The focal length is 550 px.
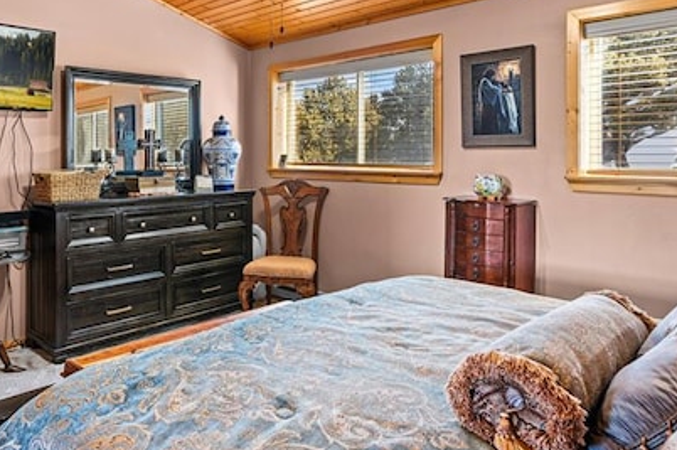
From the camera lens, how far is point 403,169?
4323 mm

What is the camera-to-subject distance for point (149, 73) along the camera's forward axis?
429cm

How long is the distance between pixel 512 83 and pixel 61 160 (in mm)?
3188

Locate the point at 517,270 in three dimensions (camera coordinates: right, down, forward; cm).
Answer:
(106, 26, 348)

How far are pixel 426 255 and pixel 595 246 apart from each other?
44.3 inches

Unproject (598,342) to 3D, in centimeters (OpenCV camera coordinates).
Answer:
(58, 26, 133)

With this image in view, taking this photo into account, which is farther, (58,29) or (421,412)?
(58,29)

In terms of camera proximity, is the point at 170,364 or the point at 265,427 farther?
the point at 170,364

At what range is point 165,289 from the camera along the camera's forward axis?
399 centimetres

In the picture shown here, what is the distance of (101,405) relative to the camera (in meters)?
1.24

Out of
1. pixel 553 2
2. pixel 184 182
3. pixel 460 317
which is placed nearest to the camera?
pixel 460 317

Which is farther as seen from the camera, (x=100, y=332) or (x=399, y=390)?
(x=100, y=332)

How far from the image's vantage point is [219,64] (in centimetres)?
489

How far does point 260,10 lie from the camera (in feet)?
14.3

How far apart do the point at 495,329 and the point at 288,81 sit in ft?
12.1

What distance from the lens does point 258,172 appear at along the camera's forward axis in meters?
5.23

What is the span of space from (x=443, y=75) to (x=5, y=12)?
3.08 metres

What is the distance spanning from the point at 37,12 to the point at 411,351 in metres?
3.52

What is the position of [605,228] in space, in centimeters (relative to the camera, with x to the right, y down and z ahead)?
(155, 1, 345)

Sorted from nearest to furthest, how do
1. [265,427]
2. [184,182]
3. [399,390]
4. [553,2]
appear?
1. [265,427]
2. [399,390]
3. [553,2]
4. [184,182]

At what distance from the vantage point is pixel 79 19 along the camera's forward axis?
3.80 metres

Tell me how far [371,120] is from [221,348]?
3.24 m

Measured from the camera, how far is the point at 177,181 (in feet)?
14.7
